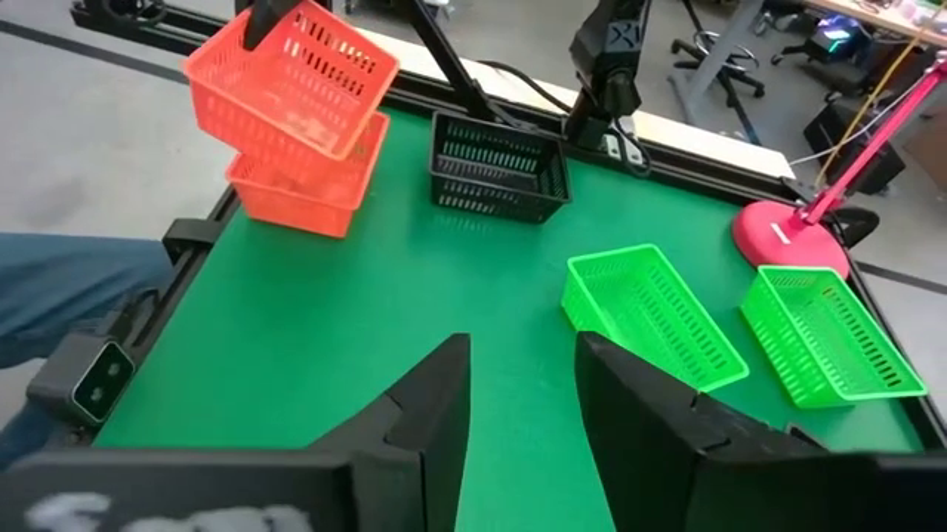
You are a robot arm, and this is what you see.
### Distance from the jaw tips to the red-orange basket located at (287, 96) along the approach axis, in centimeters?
34.8

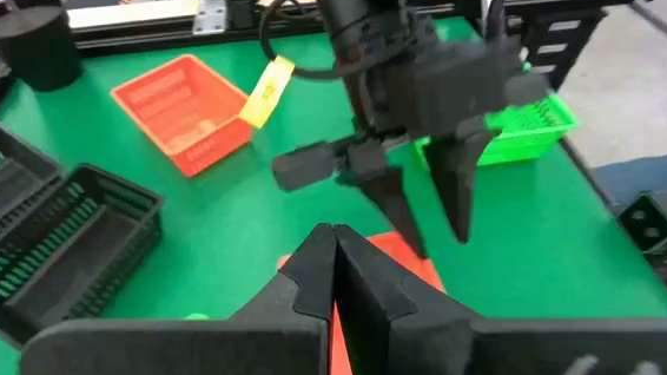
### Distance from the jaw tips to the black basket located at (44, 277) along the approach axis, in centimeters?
21.9

